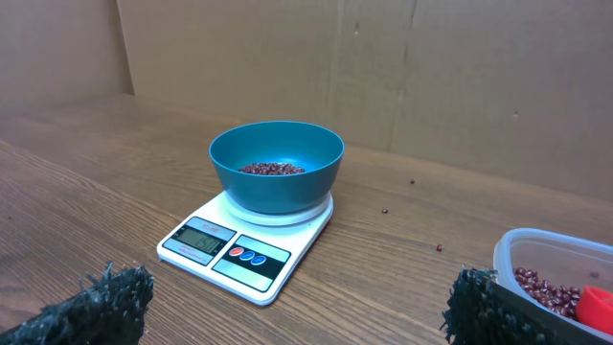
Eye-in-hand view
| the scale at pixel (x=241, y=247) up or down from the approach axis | down |
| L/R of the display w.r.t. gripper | left |
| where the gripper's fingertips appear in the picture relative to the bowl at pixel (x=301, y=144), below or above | below |
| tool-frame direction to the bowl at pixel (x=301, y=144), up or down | down |
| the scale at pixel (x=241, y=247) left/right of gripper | left |
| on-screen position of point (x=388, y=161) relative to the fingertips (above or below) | above |
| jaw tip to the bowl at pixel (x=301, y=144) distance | 37.9 centimetres |
